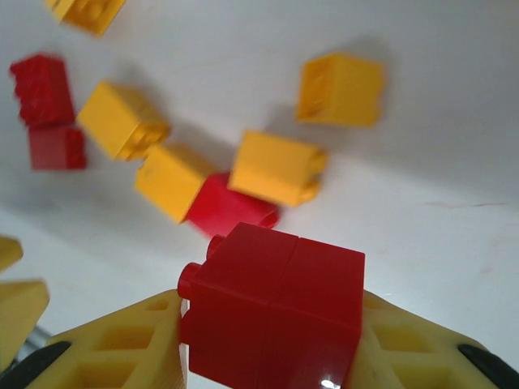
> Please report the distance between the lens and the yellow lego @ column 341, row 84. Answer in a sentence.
The yellow lego @ column 341, row 84 appears at a camera distance of 14.7 centimetres.
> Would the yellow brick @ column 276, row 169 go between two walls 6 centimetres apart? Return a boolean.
true
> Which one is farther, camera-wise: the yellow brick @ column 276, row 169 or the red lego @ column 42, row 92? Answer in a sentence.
Out of the yellow brick @ column 276, row 169 and the red lego @ column 42, row 92, the one further from the camera is the red lego.
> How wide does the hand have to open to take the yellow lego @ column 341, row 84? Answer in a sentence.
The width of the yellow lego @ column 341, row 84 is 4.1 centimetres.
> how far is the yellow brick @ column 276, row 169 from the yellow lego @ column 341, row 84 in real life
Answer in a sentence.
Between the yellow lego @ column 341, row 84 and the yellow brick @ column 276, row 169, the distance is 5.0 centimetres.
